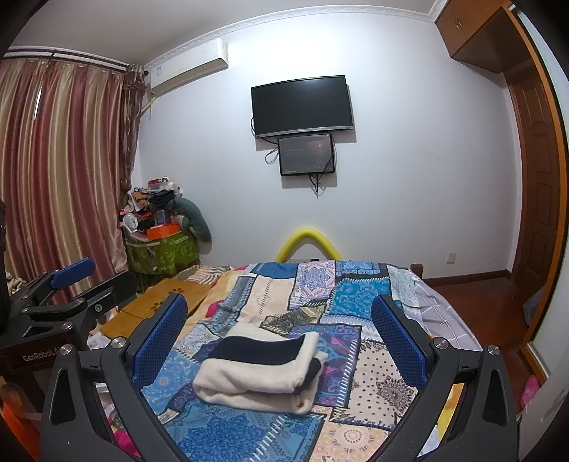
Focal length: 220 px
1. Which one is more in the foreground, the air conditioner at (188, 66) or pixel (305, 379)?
pixel (305, 379)
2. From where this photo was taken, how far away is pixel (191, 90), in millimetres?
~1611mm
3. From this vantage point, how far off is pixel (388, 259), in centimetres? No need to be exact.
~161cm
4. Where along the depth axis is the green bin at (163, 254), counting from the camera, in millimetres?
~1541mm
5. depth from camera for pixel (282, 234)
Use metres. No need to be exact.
~1.76m
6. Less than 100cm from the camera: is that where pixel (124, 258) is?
nope
